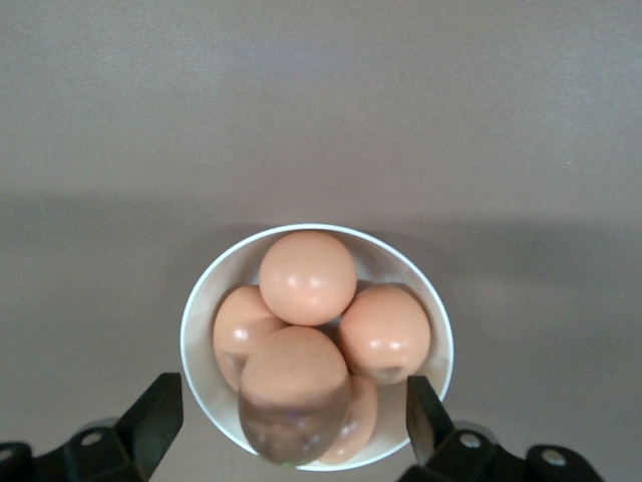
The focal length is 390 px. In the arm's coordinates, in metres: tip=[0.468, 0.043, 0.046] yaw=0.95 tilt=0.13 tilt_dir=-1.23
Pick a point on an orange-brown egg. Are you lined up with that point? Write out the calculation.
Orange-brown egg: pixel (295, 382)
Going straight down, the gripper lands at: (297, 383)
Offset right in the image ≈ 0.002 m
Offset up in the image ≈ 0.014 m
Image right, in the arm's axes = (cos(yaw), sin(yaw)) = (cos(0.95), sin(0.95)) = (0.582, 0.813)
Image up, in the arm's axes = (-sin(yaw), cos(yaw)) = (-0.813, 0.582)
Move = offset right · image right + offset up · image up = 0.002 · (0.582, 0.813) + 0.014 · (-0.813, 0.582) = (-0.010, 0.010) m
New position = tip + move = (0.468, 0.043) + (-0.010, 0.010) = (0.458, 0.053) m
Length of the move = √((-0.010)² + 0.010²) = 0.014 m
Lined up (within 0.02 m)? 0.014 < 0.02, so yes
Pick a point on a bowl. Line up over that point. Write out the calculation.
Bowl: pixel (379, 261)
Going straight down, the gripper lands at: (297, 383)
Offset right in the image ≈ 0.036 m
Offset up in the image ≈ 0.046 m
Image right, in the arm's axes = (cos(yaw), sin(yaw)) = (cos(0.95), sin(0.95)) = (0.582, 0.813)
Image up, in the arm's axes = (-sin(yaw), cos(yaw)) = (-0.813, 0.582)
Move = offset right · image right + offset up · image up = 0.036 · (0.582, 0.813) + 0.046 · (-0.813, 0.582) = (-0.016, 0.056) m
New position = tip + move = (0.468, 0.043) + (-0.016, 0.056) = (0.452, 0.099) m
Length of the move = √((-0.016)² + 0.056²) = 0.058 m
Lined up before moving (within 0.02 m)? 0.058 ≥ 0.02, so no
